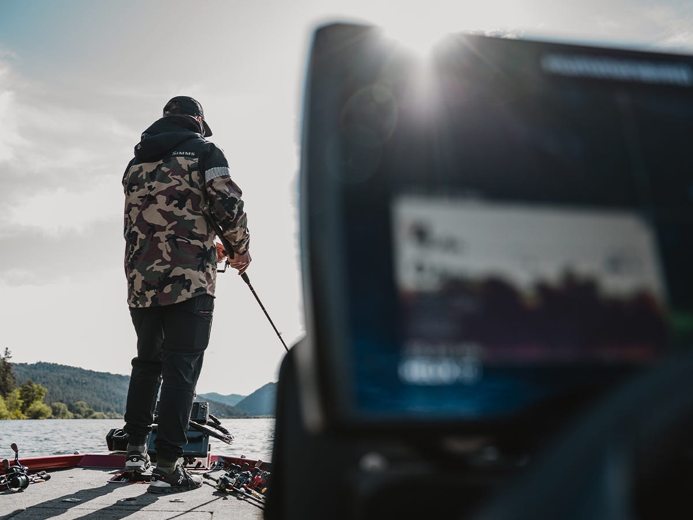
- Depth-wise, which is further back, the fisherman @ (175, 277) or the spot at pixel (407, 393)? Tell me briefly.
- The fisherman @ (175, 277), I'd say.
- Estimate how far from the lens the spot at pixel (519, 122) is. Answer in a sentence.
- I'd estimate 0.828 m.
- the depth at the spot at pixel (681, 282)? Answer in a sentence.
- The spot at pixel (681, 282) sits about 0.802 m away.
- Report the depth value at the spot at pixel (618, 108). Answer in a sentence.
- That's 0.843 m.
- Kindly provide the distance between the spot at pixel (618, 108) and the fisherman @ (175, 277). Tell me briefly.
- Approximately 1.998 m.
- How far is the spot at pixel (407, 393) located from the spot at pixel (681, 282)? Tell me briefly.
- approx 0.398 m
